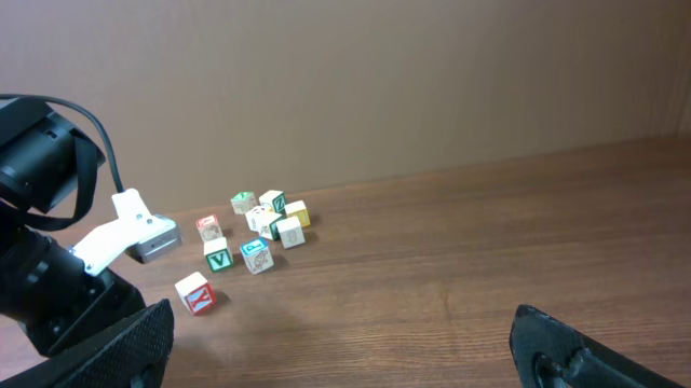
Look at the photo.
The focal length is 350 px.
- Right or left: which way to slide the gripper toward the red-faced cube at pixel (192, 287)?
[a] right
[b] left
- b
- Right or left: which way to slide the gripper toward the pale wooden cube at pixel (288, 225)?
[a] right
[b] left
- b
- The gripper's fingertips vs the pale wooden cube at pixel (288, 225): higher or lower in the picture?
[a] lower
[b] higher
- a
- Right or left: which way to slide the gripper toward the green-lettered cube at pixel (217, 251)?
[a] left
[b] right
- a
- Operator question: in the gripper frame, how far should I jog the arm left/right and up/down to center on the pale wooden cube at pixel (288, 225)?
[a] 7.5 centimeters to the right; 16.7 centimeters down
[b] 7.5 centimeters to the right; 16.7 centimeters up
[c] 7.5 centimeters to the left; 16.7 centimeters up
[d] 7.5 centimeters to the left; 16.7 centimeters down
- d
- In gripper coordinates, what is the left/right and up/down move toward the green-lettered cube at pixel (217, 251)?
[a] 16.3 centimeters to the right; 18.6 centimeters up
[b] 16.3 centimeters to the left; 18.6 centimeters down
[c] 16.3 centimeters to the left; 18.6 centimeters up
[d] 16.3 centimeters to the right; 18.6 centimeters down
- b
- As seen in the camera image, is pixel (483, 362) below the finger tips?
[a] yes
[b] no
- a
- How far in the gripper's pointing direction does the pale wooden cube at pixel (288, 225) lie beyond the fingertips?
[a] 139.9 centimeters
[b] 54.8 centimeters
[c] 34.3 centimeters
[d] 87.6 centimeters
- c
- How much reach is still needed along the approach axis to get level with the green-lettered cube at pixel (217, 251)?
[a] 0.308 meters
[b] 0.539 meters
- a
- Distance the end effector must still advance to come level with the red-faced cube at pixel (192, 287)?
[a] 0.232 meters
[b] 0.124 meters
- a
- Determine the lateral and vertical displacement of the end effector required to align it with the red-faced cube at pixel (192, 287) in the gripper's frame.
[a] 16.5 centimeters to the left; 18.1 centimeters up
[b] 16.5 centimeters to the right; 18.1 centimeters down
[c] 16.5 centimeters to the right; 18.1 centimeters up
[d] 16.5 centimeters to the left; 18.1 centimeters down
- d
